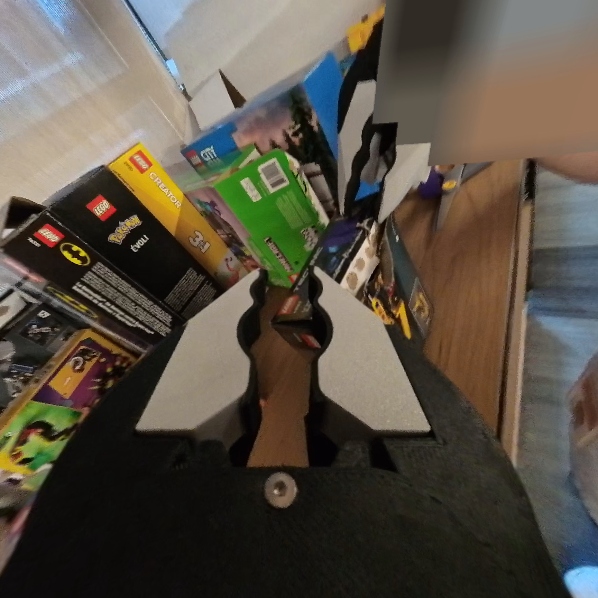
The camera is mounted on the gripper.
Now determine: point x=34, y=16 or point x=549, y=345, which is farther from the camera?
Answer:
That would be point x=549, y=345.
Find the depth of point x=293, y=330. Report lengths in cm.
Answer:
Looks like 16.9 centimeters.
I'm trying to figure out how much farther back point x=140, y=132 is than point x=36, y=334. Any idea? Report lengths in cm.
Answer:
It's 24.1 centimeters deeper.
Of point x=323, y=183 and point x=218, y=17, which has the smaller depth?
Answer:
Pretty sure it's point x=323, y=183.
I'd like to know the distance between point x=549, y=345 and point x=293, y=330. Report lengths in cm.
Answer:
approx 156.9 centimeters
